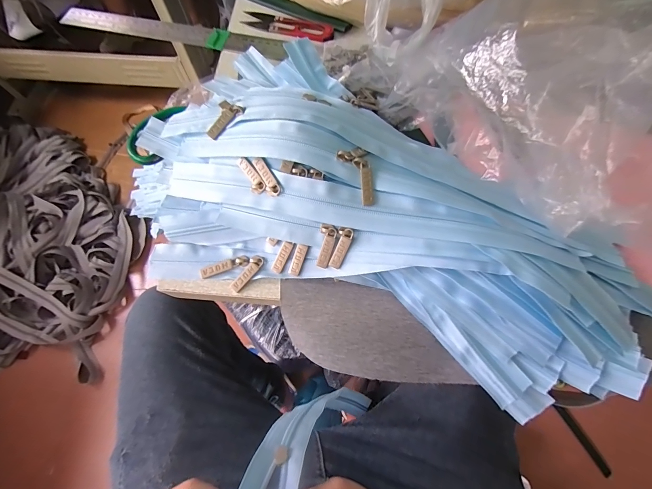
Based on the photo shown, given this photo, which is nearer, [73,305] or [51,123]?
[73,305]

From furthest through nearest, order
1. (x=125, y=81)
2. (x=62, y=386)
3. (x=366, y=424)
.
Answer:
(x=125, y=81) → (x=62, y=386) → (x=366, y=424)

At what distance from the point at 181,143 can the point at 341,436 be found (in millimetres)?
414

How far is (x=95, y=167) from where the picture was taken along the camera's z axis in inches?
43.85

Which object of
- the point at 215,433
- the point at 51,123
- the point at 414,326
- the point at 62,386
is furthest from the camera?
the point at 51,123

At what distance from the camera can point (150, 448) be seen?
1.204 ft

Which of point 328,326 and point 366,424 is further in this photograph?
point 366,424

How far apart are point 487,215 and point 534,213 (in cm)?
3.6

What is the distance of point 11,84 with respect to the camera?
1.102 m

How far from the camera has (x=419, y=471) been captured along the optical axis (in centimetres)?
36.7

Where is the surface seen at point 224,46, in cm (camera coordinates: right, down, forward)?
(-12.5, -24.6, 37.4)

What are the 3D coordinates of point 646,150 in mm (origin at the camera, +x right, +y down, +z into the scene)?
(313, -92, 294)

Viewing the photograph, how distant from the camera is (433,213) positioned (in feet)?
0.791

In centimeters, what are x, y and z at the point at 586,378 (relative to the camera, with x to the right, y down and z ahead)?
(20.1, 10.3, 23.3)

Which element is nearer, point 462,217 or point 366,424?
point 462,217

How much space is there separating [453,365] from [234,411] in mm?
299

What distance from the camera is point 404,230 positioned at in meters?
0.243

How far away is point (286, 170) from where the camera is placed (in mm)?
251

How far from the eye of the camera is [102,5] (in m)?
1.126

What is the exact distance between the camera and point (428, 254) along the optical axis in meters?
0.234

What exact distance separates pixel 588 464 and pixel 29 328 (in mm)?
1633

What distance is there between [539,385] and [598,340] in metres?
0.054

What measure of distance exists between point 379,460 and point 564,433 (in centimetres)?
78.8
